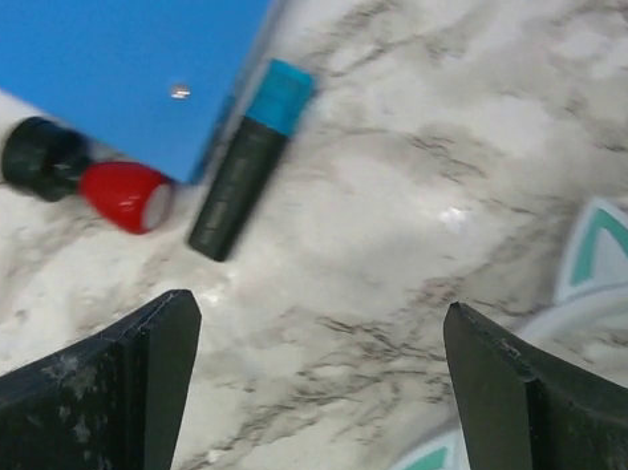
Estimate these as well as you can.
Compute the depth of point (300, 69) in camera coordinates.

27.5 centimeters

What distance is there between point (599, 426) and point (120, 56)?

27.6 centimeters

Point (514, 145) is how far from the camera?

25.8 centimeters

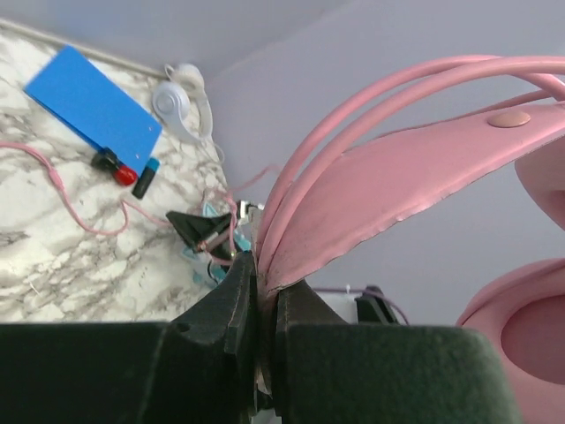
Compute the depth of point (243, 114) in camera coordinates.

99.7 centimeters

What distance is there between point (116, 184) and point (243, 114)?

45.7 centimeters

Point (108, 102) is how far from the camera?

67.9 centimeters

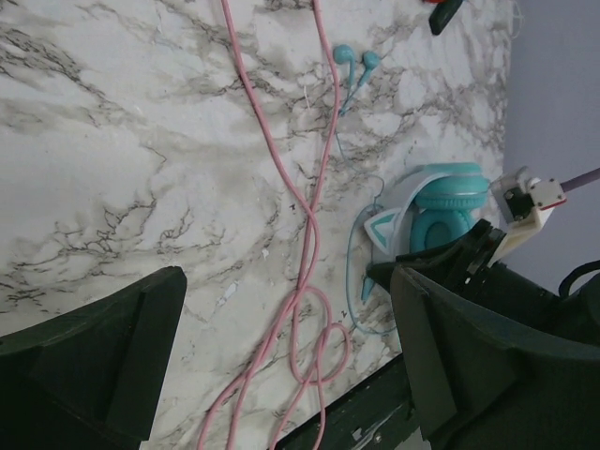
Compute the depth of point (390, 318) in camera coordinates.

45.7 centimeters

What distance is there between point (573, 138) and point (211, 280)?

72.5 centimeters

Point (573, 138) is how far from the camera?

67.0 centimeters

